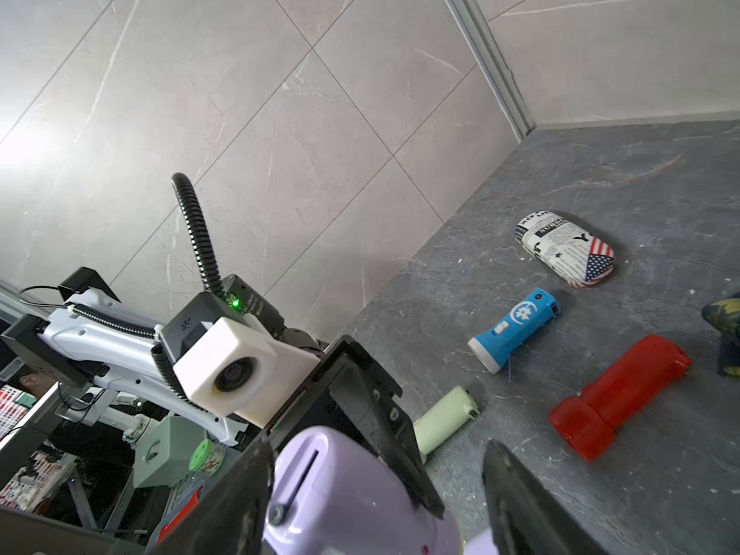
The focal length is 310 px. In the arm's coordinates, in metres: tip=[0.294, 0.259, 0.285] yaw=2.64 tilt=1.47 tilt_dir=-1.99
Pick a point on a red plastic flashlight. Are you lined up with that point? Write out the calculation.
Red plastic flashlight: at (587, 417)
Going straight down, the gripper lands: below the picture
Error right in the picture ≈ 0.047 m
Error up in the picture ≈ 0.110 m
Picture right, in the arm's axes = (cos(yaw), sin(yaw)) = (cos(2.64), sin(2.64)) = (-0.877, 0.481)
Picture up, in the arm's axes = (-sin(yaw), cos(yaw)) = (-0.481, -0.877)
Move = error right * picture right + error up * picture up = 0.047 * (-0.877, 0.481) + 0.110 * (-0.481, -0.877) = (-0.094, -0.074) m
Goal = tip + move = (0.294, 0.259) + (-0.094, -0.074) = (0.200, 0.185) m
Length of the move = sqrt((-0.094)^2 + (-0.074)^2) = 0.120 m
Lined up (within 0.02 m)? 0.120 >= 0.02, so no
